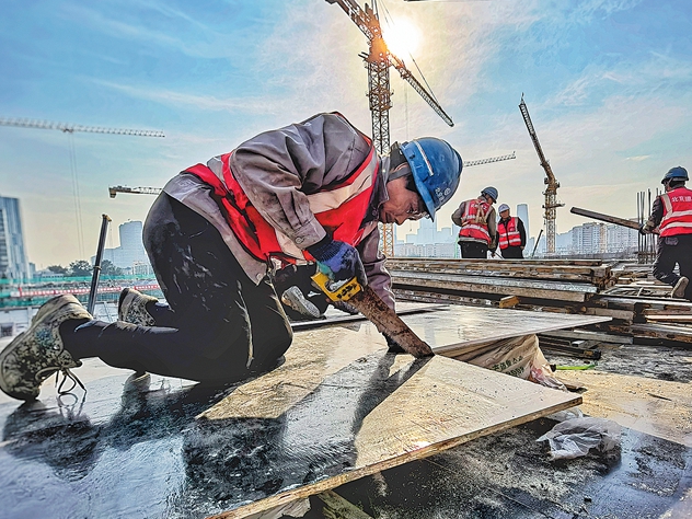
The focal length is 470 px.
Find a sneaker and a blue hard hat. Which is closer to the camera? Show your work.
Sneaker: pixel (38, 349), depth ≈ 108.6 cm
Blue hard hat: pixel (433, 170), depth ≈ 136.1 cm
Depths: 108.6 < 136.1
Closer to the camera: sneaker
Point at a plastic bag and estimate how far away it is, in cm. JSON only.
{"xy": [581, 437], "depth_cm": 120.6}
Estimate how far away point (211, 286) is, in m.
1.237
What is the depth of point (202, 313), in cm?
123.1
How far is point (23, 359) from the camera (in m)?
1.069
